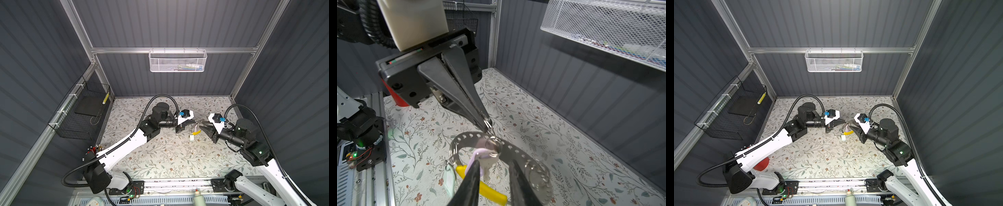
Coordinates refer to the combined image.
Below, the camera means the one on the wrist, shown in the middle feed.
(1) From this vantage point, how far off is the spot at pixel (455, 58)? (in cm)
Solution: It's about 11.2cm away.
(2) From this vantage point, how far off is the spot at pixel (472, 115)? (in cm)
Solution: It's about 10.6cm away.
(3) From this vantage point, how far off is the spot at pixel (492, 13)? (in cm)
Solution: It's about 77.1cm away.
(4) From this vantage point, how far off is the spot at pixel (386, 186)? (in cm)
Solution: It's about 34.6cm away.
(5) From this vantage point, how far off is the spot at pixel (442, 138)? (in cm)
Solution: It's about 46.8cm away.
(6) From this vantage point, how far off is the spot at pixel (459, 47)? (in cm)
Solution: It's about 11.7cm away.
